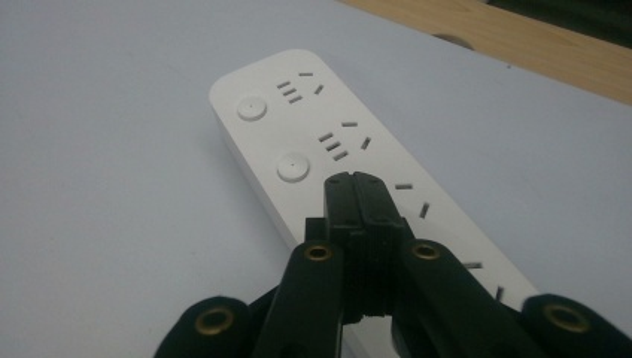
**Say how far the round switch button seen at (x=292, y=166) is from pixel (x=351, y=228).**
0.078 m

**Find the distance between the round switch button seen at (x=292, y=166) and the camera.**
0.147 m

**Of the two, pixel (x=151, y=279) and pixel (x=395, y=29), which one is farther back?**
pixel (x=395, y=29)

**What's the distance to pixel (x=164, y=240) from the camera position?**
0.163 m

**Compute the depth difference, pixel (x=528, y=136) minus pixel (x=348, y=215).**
0.120 m

